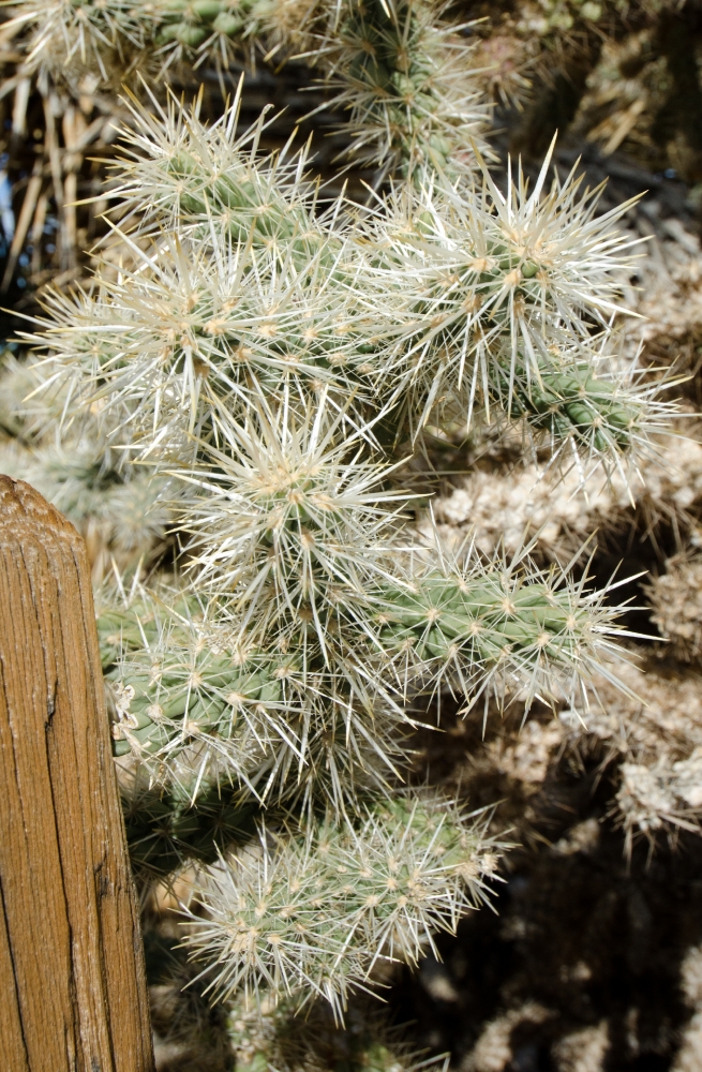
- the cactus segment at (341, 899), width
Give it in cm.
- roughly 6.8 cm
- For this image, determine the depth of the cactus segment at (341, 899). Give it in cm.
- roughly 44.6 cm
